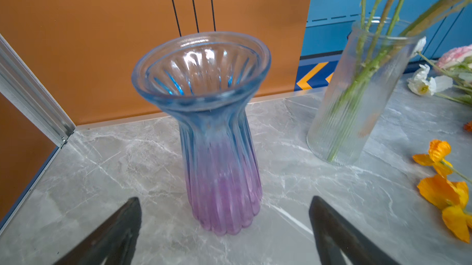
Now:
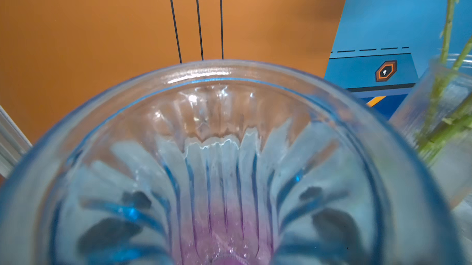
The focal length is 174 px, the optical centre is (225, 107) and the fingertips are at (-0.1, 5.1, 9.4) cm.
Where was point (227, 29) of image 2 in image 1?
[217, 7]
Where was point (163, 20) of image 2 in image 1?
[163, 5]
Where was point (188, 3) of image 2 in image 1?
out of view
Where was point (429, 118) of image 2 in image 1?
[357, 65]
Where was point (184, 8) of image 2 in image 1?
out of view
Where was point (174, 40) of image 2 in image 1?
[174, 20]
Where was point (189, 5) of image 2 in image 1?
out of view
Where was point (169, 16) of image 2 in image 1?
[169, 2]
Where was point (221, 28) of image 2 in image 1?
[212, 7]
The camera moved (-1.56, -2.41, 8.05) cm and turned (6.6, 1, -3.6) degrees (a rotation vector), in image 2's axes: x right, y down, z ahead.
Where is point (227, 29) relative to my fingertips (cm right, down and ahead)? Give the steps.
In image 1: (217, 7)
Lens distortion: small
Corrected for the turn = (217, 7) rotated by (-6.6, -1, 3.6) degrees = (220, 32)
Disparity in x = 220 − 227 = -7 px, too small to triangulate
Estimated depth ≈ 28.3 cm
Right of the camera ≈ 0.3 cm
Down from the camera ≈ -11.9 cm
From the fingertips = (right, down, depth) − fingertips = (0.3, -11.9, 28.3) − (-0.1, 5.1, 9.4) = (0.4, -17.0, 18.9) cm
Between the fingers? no
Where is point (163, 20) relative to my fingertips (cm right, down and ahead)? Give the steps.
In image 1: (163, 5)
Lens distortion: small
Corrected for the turn = (163, 5) rotated by (-6.6, -1, 3.6) degrees = (169, 26)
Disparity in x = 169 − 163 = 6 px, too small to triangulate
Estimated depth ≈ 26.5 cm
Right of the camera ≈ -9.5 cm
Down from the camera ≈ -12.5 cm
From the fingertips = (right, down, depth) − fingertips = (-9.5, -12.5, 26.5) − (-0.1, 5.1, 9.4) = (-9.4, -17.6, 17.1) cm
Between the fingers? no
